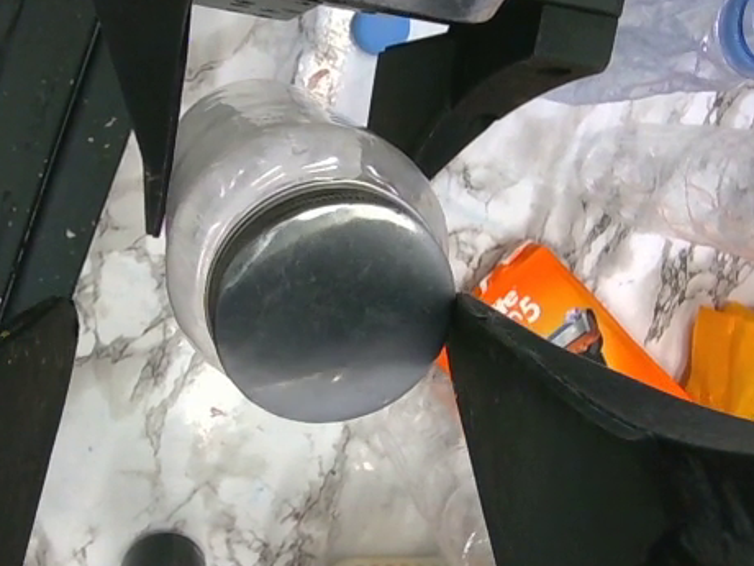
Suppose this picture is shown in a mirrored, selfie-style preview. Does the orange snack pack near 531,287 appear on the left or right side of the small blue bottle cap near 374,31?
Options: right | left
left
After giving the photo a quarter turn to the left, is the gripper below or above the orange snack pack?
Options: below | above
below
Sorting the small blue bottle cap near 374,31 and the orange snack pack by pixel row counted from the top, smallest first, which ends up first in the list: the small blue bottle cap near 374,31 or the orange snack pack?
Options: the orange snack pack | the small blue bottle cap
the small blue bottle cap
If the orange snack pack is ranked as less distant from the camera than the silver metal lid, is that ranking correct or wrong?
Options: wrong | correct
wrong
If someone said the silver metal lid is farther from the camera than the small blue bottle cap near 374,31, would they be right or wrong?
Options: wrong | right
wrong
